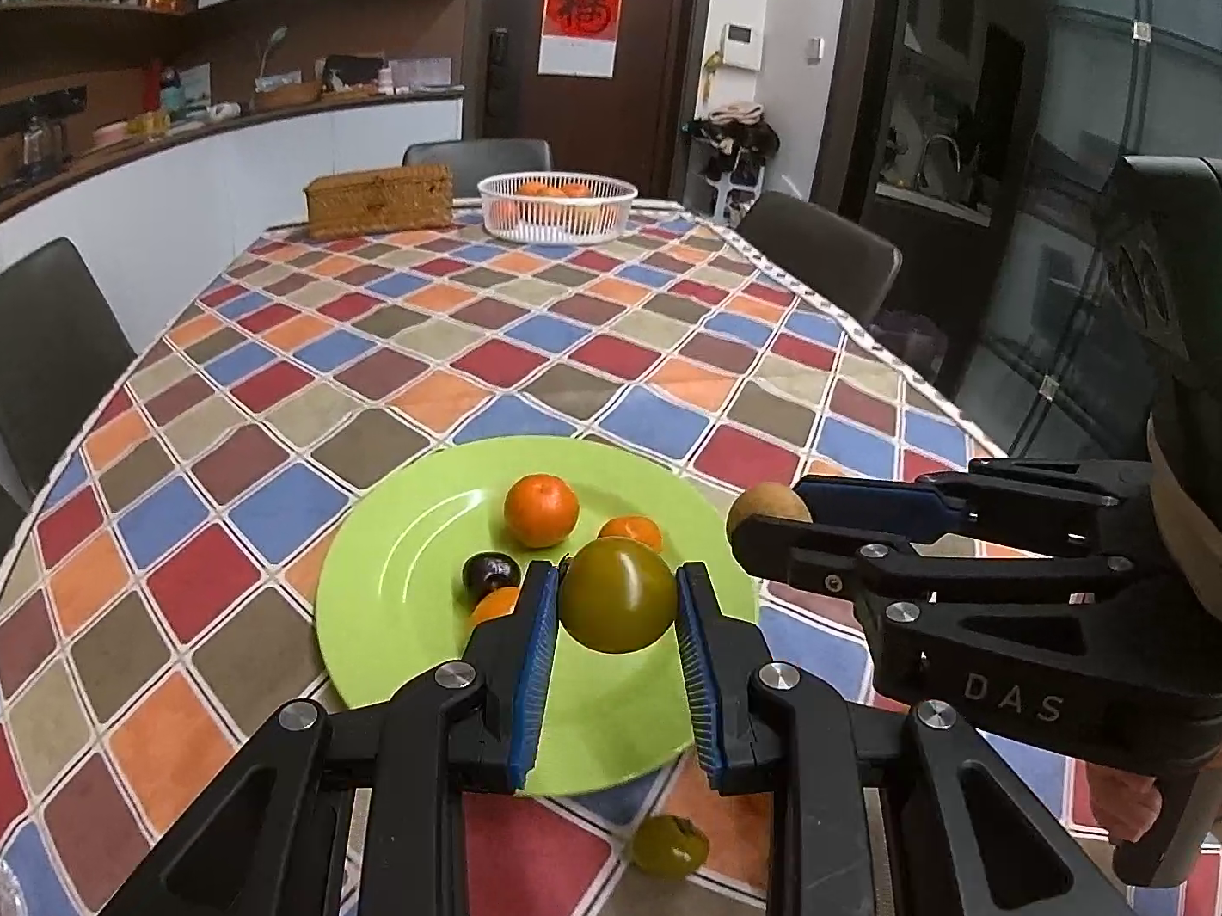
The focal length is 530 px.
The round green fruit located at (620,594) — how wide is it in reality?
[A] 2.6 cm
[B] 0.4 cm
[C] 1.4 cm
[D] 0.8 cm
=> A
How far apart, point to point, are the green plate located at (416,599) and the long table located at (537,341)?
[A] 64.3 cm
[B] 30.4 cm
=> B
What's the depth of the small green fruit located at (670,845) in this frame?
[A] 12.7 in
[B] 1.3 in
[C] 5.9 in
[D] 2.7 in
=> C
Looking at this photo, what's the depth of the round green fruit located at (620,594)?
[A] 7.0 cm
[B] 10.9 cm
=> B
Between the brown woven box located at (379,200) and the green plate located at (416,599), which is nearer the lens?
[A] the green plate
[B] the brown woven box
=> A
